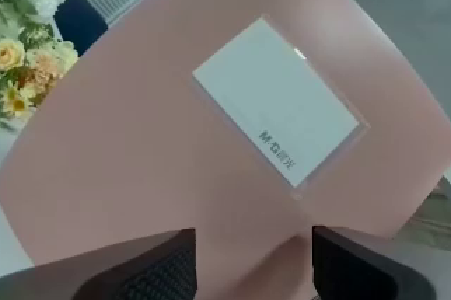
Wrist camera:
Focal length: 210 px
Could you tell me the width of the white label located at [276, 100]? The white label located at [276, 100]: about 0.056 m.
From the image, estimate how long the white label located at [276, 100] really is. I'd put the white label located at [276, 100] at 0.089 m.
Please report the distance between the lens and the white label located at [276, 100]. The depth is 0.119 m.
